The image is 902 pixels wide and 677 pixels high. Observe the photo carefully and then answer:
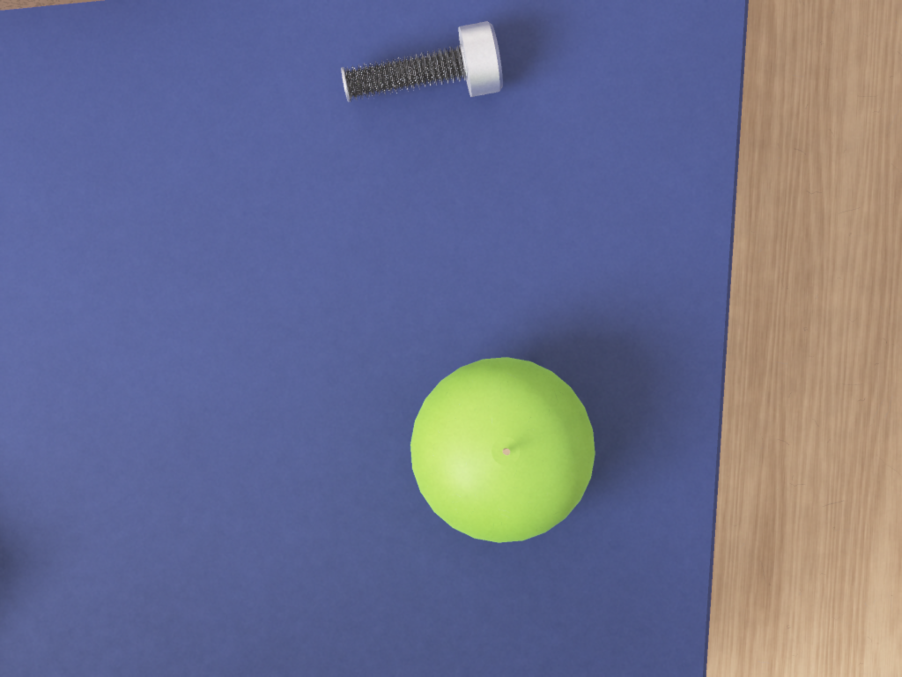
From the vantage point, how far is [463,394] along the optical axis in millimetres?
417

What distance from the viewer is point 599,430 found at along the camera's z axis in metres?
0.475

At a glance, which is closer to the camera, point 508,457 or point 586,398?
point 508,457

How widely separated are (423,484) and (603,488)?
0.300 ft

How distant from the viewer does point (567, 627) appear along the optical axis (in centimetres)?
46.8

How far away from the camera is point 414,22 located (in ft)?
1.607

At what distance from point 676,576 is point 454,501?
0.119 meters

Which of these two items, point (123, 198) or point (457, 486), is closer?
point (457, 486)

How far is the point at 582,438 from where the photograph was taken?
1.377 feet

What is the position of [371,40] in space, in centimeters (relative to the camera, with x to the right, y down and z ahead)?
(-3.6, -13.5, 48.9)

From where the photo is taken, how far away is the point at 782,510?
1.155m

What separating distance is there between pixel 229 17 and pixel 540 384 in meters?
0.225

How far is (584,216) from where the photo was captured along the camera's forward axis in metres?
0.482

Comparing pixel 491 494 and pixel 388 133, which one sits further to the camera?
pixel 388 133

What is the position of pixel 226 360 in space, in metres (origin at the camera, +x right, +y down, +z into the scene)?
(-0.100, 0.010, 0.479)

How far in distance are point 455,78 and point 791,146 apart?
2.663ft

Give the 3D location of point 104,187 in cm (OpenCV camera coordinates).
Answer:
(-15.6, -6.8, 48.5)

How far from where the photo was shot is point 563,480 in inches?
16.24

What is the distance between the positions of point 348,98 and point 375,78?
0.59 inches

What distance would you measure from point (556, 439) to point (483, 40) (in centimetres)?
17.4

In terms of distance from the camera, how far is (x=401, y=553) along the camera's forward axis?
1.547 ft
